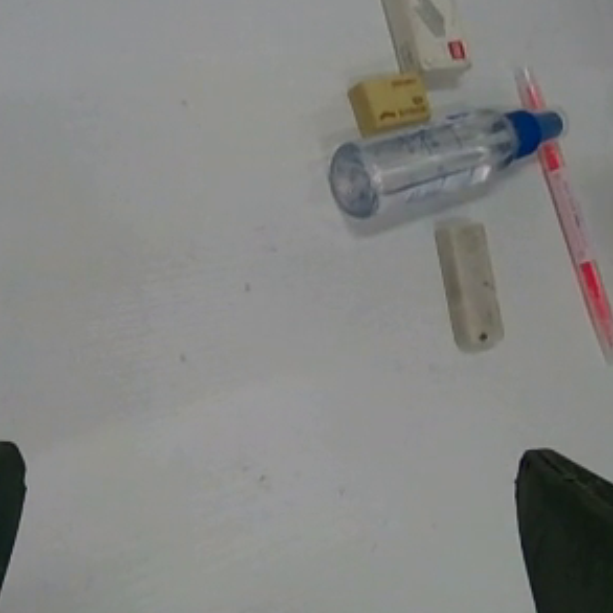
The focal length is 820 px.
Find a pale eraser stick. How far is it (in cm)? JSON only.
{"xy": [469, 283], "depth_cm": 36.1}
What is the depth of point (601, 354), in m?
0.414
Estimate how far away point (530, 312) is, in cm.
39.2
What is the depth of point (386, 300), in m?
0.350
